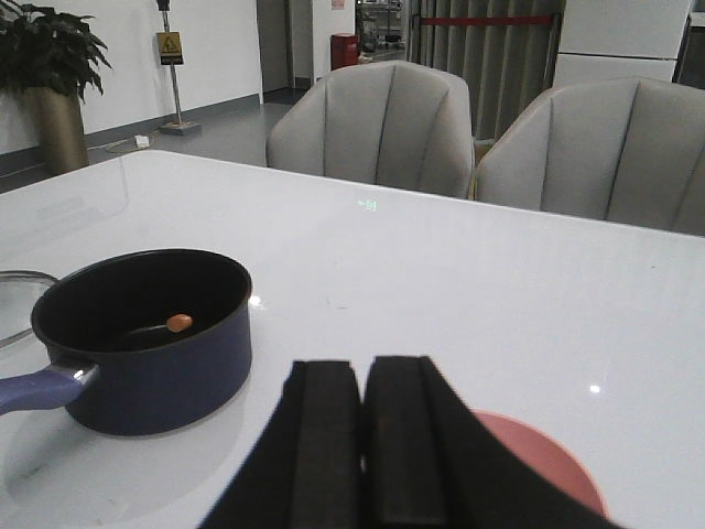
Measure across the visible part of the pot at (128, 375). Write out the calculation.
Physical span ≈ 15.2 cm
Edges: (43, 342), (249, 342)
Span in pixels = 249 - 43 = 206 px
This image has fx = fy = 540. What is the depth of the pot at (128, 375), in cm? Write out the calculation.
Distance = focal length × physical span / span in pixels = 540 × 15.2 / 206 = 39.8 cm
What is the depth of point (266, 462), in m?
0.081
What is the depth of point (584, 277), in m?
0.665
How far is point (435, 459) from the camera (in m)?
0.086
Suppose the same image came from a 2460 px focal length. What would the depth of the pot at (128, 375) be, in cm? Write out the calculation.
Distance = focal length × physical span / span in pixels = 2460 × 15.2 / 206 = 181.5 cm
